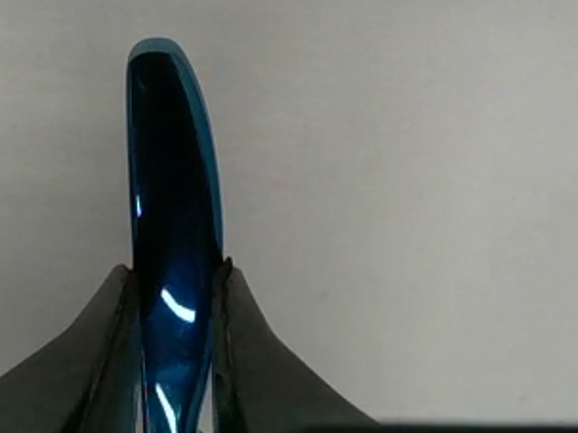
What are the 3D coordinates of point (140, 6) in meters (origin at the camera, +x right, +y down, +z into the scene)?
(-0.036, -0.051, 0.179)

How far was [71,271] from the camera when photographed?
8.10 inches

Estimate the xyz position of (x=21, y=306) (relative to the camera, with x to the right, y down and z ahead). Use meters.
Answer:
(-0.077, 0.026, 0.208)

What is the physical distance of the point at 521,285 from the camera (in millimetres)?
232

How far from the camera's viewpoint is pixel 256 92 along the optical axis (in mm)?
193

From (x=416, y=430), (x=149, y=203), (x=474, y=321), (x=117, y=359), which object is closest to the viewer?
(x=416, y=430)

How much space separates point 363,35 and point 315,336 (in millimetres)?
90

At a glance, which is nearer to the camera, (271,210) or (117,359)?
(117,359)

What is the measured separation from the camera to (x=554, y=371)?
24.8 cm

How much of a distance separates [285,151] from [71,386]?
0.124 metres

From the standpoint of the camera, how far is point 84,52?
0.594 feet

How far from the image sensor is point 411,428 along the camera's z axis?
0.035m

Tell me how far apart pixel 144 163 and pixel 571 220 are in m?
0.139

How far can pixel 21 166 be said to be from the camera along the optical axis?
7.50 inches

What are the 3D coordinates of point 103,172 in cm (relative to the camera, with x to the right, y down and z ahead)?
(-4.9, -1.2, 19.5)

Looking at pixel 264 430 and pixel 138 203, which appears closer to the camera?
pixel 264 430

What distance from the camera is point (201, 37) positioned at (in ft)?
0.605

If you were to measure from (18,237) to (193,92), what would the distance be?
0.282 feet

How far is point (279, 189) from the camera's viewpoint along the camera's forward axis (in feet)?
0.674

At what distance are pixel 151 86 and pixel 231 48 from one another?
0.056 meters

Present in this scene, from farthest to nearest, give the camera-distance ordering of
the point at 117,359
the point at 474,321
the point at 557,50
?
the point at 474,321
the point at 557,50
the point at 117,359

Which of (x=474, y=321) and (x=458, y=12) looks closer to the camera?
(x=458, y=12)

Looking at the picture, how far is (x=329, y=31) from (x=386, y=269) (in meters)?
0.072
